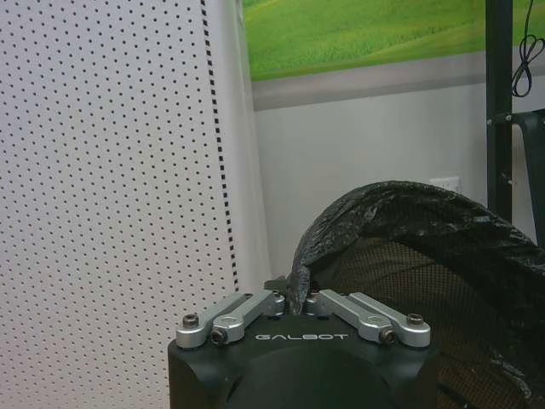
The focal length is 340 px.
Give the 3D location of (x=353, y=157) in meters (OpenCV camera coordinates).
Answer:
(0.241, -0.159, 1.004)

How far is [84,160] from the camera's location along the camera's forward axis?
51.8 cm

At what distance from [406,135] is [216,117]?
2.228 feet

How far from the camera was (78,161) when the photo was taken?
519 millimetres

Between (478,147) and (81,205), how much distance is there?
101.1cm

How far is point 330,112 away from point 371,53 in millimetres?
199

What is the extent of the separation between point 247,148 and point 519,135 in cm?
83.1

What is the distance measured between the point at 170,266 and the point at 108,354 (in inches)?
7.78

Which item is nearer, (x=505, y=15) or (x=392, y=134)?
(x=505, y=15)

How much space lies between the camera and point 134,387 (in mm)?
572

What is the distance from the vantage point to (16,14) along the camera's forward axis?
0.493m

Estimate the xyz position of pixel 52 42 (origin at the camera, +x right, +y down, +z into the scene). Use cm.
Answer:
(-32.8, -25.1, 49.5)

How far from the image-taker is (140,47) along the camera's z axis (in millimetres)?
486

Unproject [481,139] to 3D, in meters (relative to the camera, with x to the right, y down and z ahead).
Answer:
(0.599, -0.205, 0.956)

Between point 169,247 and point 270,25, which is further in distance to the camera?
point 270,25

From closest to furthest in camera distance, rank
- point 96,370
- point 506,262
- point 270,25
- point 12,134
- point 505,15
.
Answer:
point 506,262 → point 12,134 → point 96,370 → point 505,15 → point 270,25

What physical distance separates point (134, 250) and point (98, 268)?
0.237 ft

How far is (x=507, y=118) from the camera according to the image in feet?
2.525

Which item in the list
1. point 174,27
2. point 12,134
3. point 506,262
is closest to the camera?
point 506,262

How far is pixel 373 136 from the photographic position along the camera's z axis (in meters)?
0.988

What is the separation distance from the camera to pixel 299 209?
104.6cm

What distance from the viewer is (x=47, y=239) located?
1.779 feet

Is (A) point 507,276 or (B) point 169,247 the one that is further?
(B) point 169,247
